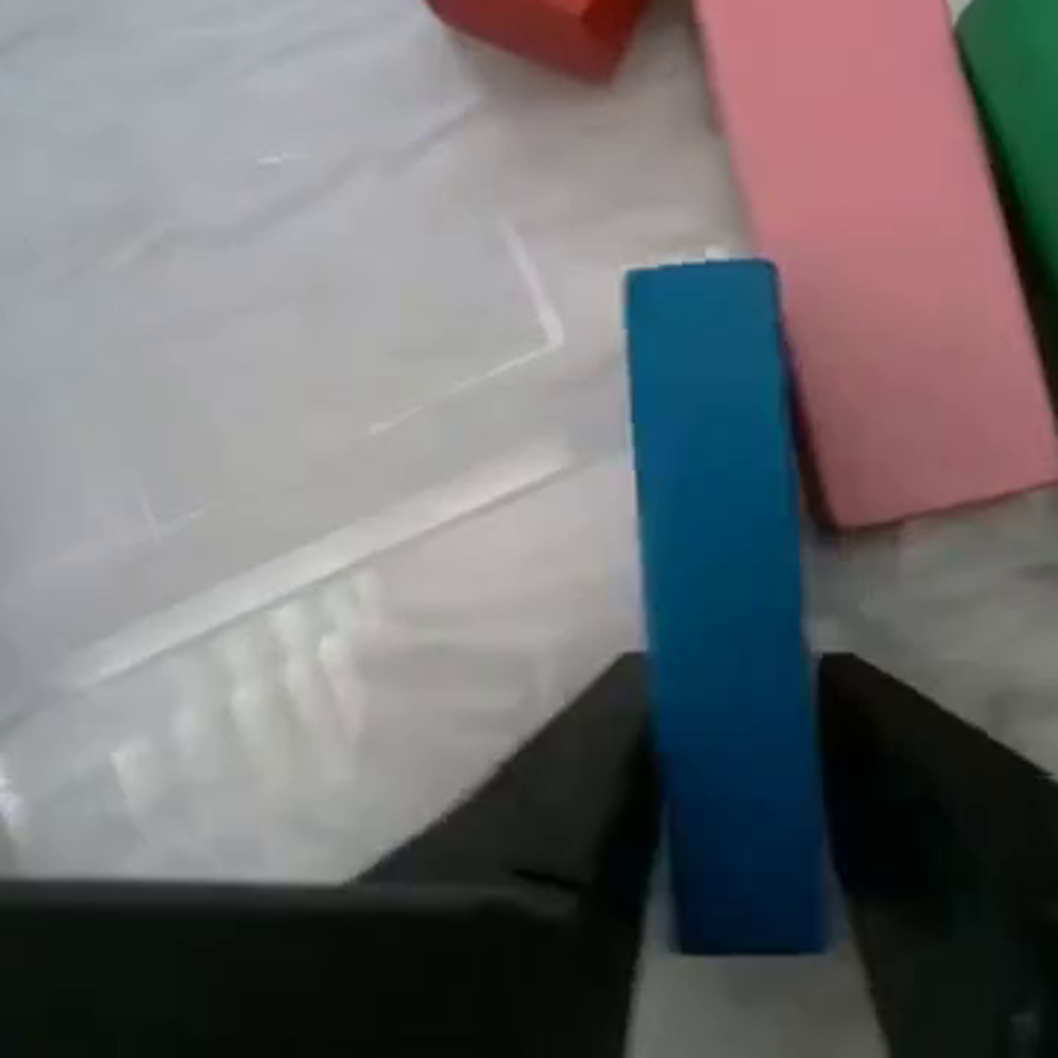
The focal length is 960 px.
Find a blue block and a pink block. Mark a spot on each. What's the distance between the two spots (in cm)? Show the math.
Blue block: at (718, 495), depth ≈ 8.1 cm
Pink block: at (841, 98), depth ≈ 9.9 cm
Difference across the image ≈ 4.5 cm
Depth difference = 9.9 - 8.1 = 1.8 cm
Straight-line distance = sqrt(difference across the image^2 + depth difference^2) = sqrt(4.5^2 + 1.8^2) = 4.8 cm
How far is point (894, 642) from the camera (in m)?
0.111
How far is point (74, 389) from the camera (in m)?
0.127
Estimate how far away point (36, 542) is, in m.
0.127
